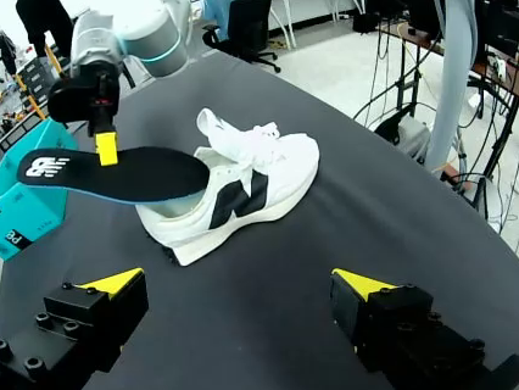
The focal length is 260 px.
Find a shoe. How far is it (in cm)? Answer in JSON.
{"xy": [261, 170], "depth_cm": 35.6}
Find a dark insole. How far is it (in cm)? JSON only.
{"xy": [148, 176], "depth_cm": 29.9}
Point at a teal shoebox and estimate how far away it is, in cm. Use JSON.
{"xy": [28, 218], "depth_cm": 46.7}
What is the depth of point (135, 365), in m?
0.263
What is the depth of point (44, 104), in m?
2.202
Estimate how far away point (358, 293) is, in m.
0.084
